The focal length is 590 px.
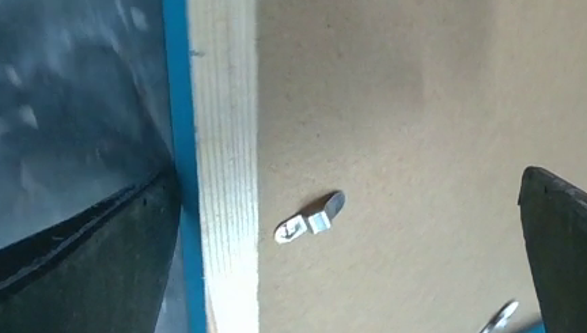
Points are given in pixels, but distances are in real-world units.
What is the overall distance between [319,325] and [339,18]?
0.12 metres

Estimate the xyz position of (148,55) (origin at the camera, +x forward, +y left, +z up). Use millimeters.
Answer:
(134, 32, 25)

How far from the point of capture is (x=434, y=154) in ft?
0.63

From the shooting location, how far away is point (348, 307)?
0.22 meters

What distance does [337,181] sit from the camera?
180mm

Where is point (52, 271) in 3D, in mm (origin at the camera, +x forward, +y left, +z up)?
(92, 35, -15)

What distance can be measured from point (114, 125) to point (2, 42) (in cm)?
3.0

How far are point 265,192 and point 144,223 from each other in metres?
0.05

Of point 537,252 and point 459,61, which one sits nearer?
point 537,252

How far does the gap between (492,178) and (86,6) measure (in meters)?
0.15

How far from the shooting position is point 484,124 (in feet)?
0.64

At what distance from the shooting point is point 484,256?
0.25 metres

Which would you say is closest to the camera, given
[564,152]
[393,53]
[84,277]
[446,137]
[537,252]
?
[84,277]

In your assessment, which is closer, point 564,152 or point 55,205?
point 55,205

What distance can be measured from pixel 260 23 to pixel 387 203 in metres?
0.09

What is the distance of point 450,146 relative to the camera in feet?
0.63

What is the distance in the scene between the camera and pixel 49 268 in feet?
0.30

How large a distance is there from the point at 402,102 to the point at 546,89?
0.06 meters

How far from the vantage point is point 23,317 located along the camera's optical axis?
0.09 metres

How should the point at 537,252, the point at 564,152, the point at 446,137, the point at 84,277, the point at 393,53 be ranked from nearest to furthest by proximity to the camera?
the point at 84,277 < the point at 537,252 < the point at 393,53 < the point at 446,137 < the point at 564,152

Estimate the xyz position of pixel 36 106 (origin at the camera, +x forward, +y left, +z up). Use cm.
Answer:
(13.0, 5.4, 1.3)

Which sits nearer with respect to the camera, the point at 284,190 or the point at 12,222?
the point at 12,222

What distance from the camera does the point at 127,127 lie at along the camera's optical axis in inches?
5.61
